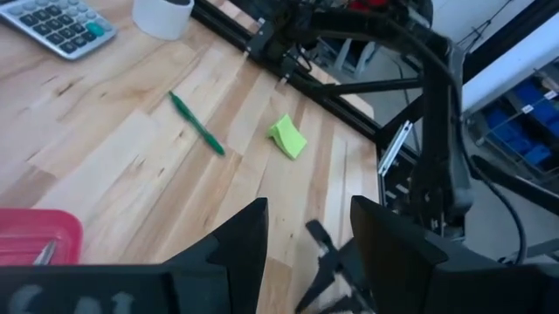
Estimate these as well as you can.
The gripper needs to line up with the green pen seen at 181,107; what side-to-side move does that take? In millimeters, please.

178 mm to the left, more or less.

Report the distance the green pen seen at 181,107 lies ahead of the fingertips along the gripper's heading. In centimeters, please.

37.1 cm more.

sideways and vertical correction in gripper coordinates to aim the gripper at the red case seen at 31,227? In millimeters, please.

Shift 247 mm to the left and 94 mm down.

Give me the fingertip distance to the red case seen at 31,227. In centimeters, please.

It measures 29.4 cm.

